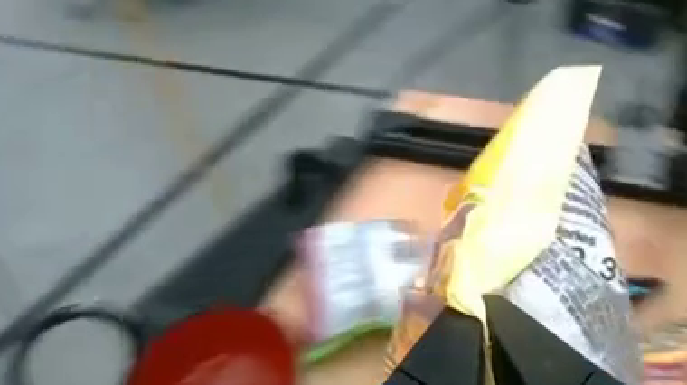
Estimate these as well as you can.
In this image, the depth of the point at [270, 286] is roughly 0.53 metres.
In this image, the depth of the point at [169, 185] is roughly 2.24 metres.
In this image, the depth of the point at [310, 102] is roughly 2.70 metres.
